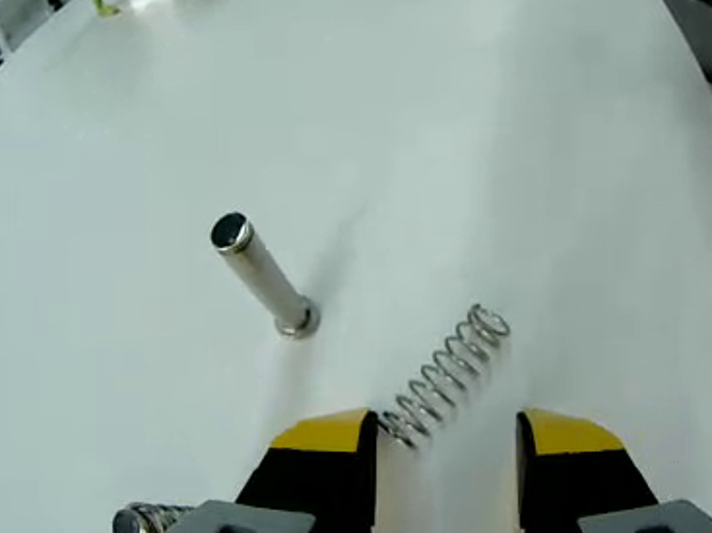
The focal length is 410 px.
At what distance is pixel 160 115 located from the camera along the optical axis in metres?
0.243

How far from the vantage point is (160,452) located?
0.441ft

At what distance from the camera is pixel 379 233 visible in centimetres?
16.3

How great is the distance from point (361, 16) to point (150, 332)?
251mm

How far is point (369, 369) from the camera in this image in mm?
137

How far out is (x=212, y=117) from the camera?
22.7 centimetres

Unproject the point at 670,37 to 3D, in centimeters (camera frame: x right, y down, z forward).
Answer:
(23.4, -17.7, 20.8)

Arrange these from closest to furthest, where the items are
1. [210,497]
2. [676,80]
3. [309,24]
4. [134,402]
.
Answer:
[210,497]
[134,402]
[676,80]
[309,24]

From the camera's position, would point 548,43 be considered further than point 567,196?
Yes

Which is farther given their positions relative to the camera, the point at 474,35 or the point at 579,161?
the point at 474,35

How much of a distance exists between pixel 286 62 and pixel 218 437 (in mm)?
221

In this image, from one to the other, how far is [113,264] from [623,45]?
0.341 metres

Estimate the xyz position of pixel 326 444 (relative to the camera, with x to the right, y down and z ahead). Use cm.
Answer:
(-0.9, 4.4, 9.5)

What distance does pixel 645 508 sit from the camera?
0.178ft

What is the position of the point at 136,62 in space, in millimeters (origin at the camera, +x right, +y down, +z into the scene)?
(-212, -177, 305)

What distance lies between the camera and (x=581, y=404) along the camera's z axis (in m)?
0.115

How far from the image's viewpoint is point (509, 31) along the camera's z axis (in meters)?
0.227

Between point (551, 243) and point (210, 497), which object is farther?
point (551, 243)

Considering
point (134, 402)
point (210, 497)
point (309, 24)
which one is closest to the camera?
point (210, 497)

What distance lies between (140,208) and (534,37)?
262 millimetres

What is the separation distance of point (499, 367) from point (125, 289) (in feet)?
0.548

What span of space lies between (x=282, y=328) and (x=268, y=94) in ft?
0.492

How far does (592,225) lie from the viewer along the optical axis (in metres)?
0.146
